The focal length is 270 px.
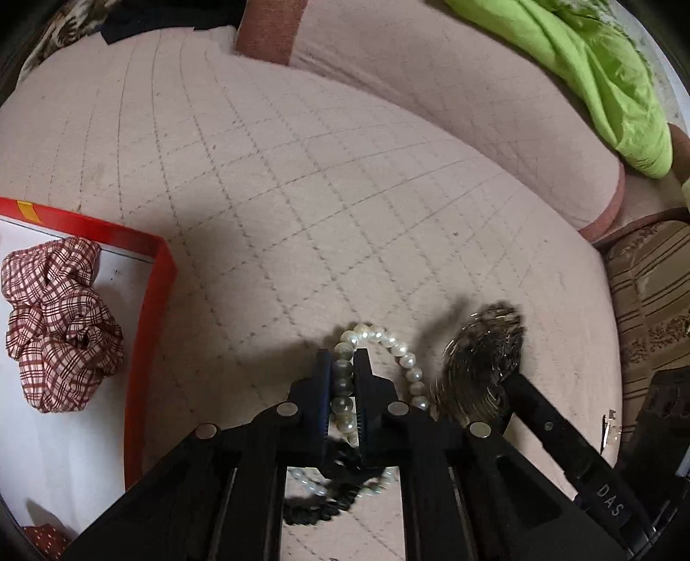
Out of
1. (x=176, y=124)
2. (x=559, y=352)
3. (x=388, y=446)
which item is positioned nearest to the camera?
(x=388, y=446)

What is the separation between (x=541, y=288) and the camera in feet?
0.765

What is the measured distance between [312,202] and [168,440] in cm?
16.1

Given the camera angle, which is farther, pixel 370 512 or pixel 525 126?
pixel 525 126

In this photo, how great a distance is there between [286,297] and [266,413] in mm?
73

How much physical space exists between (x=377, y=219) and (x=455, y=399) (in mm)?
124

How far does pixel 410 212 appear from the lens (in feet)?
0.629

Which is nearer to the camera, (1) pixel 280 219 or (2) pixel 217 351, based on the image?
(2) pixel 217 351

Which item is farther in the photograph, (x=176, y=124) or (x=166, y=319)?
(x=176, y=124)

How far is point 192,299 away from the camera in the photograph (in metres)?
0.120

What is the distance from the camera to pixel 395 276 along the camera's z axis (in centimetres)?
16.7

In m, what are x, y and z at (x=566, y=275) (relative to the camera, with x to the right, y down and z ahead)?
(0.317, -0.019, 0.277)

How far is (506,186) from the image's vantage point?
285 mm

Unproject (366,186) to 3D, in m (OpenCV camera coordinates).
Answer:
(0.017, -0.075, 0.186)

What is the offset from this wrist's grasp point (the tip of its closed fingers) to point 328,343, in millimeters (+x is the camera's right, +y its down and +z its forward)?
(-7, -6, 8)

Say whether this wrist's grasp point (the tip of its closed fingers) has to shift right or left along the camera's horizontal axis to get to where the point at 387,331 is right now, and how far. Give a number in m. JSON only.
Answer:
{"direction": "right", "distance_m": 0.026}

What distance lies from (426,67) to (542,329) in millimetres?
330

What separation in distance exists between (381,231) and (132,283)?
15.6 cm

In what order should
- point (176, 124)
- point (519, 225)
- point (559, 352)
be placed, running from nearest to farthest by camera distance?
point (176, 124), point (559, 352), point (519, 225)

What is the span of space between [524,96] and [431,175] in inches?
9.03

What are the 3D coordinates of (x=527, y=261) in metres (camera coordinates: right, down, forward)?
(0.200, -0.029, 0.237)

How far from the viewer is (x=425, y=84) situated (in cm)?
25.0

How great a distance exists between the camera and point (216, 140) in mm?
156

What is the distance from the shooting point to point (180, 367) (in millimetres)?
107

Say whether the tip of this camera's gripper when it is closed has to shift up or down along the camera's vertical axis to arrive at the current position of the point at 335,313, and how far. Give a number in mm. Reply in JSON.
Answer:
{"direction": "up", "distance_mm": 21}

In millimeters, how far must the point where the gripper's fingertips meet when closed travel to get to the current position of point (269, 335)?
38

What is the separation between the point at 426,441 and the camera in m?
0.062
